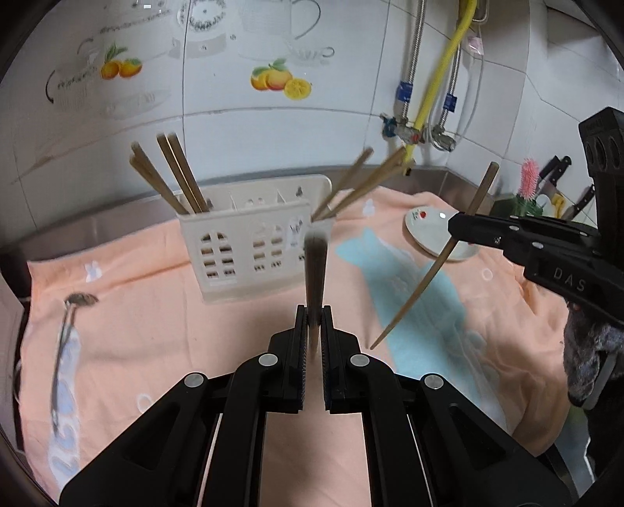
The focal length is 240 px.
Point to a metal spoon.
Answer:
[72,316]

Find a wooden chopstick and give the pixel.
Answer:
(315, 269)

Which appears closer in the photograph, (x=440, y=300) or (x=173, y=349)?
(x=173, y=349)

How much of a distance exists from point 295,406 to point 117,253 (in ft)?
1.270

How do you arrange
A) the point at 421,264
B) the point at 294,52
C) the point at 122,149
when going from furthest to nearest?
the point at 421,264
the point at 294,52
the point at 122,149

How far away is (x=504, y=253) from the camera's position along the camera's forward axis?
4.51 inches

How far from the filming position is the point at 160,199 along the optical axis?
29.8 cm

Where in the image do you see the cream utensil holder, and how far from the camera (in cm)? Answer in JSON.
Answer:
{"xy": [250, 250], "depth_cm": 27.4}

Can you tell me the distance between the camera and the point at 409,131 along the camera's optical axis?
1.243ft

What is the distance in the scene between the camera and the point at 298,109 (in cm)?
33.8

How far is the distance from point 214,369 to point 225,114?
1.117ft

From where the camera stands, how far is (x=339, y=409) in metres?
0.067

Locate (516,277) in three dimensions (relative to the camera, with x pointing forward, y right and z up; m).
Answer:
(0.398, 0.456, -0.057)

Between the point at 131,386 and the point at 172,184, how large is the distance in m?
0.294

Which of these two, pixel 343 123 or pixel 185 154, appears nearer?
pixel 185 154

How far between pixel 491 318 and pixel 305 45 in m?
0.543

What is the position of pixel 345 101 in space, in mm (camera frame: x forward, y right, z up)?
(359, 55, 264)

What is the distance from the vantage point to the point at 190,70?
22.2 centimetres

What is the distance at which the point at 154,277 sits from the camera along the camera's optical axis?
31.7 centimetres

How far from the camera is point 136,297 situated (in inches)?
11.09

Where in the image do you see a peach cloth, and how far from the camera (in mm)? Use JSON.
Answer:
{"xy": [137, 332], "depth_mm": 242}
